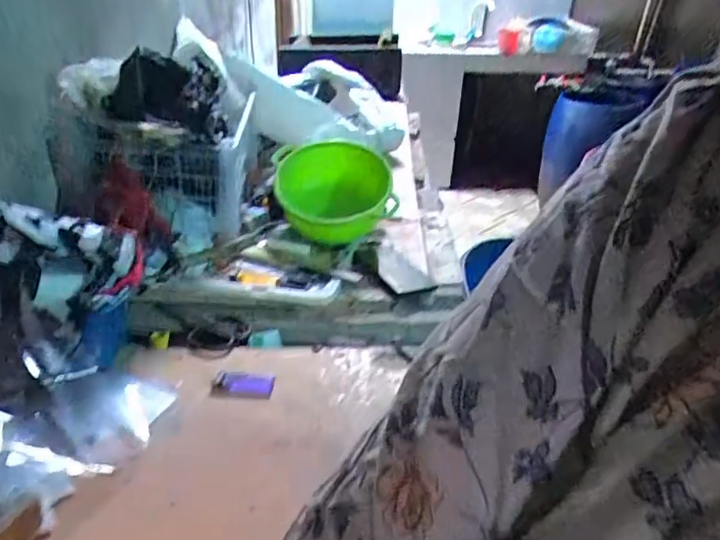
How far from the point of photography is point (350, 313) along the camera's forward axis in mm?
855

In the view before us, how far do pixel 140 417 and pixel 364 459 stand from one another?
481 millimetres

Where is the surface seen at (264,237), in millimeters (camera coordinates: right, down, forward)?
(-176, -59, 1011)

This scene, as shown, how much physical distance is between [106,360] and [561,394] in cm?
64.4

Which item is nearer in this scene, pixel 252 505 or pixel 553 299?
pixel 553 299

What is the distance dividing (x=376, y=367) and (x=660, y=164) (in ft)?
1.936

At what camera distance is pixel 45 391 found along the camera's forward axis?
0.593 meters

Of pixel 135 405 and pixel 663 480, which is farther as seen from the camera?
pixel 135 405

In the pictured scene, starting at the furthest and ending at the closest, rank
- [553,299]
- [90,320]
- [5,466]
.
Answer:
1. [90,320]
2. [5,466]
3. [553,299]

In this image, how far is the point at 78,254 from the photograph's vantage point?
0.696m

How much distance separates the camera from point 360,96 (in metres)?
1.492

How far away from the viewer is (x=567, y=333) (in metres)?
0.198

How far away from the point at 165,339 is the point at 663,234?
0.739 metres

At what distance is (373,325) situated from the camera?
2.749ft

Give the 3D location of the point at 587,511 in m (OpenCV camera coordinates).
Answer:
(0.073, 0.078, 0.183)

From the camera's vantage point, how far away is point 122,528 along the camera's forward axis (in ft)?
1.810

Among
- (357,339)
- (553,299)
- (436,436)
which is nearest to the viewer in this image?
(553,299)

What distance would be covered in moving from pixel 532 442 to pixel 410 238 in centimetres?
87.2

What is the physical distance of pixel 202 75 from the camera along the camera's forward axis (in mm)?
994

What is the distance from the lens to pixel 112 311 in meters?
0.691

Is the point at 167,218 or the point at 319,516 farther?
the point at 167,218

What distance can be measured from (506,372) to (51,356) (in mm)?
580

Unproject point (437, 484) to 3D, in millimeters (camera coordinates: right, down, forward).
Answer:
(32, 88, 230)
